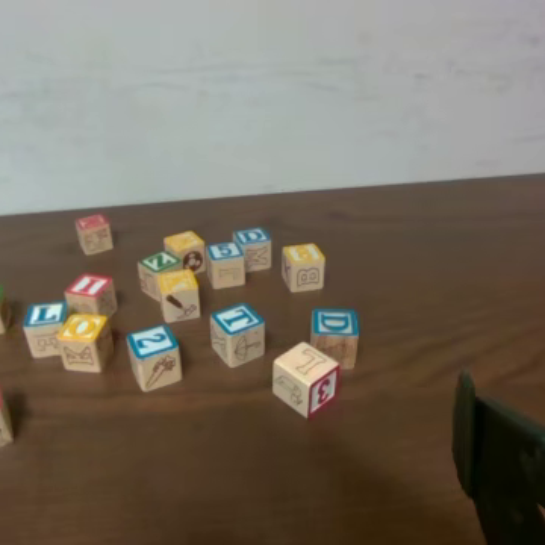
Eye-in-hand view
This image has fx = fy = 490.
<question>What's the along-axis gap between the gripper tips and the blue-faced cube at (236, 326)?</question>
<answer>8.9 in</answer>
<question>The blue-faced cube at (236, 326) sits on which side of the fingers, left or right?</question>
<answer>Right</answer>
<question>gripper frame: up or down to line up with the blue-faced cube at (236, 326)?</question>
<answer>Down</answer>
